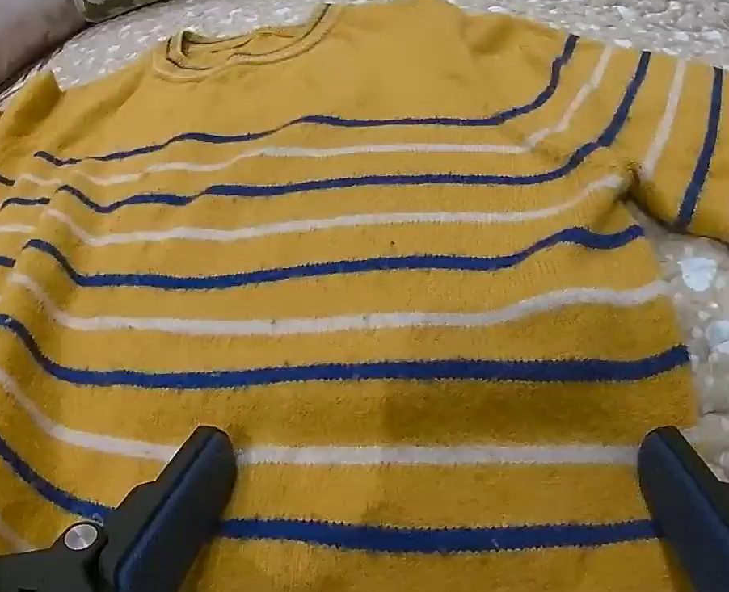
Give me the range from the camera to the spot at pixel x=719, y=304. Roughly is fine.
5 inches
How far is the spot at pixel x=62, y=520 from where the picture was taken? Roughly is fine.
4 inches
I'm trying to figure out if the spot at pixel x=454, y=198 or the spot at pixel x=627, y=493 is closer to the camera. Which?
the spot at pixel x=627, y=493
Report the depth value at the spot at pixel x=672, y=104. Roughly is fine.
7 inches
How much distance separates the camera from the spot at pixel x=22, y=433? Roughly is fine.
5 inches
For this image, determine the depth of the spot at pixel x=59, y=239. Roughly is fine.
7 inches
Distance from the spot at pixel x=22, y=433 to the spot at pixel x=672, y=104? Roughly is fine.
11 inches
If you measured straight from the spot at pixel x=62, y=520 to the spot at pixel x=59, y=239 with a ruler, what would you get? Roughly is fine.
5 inches
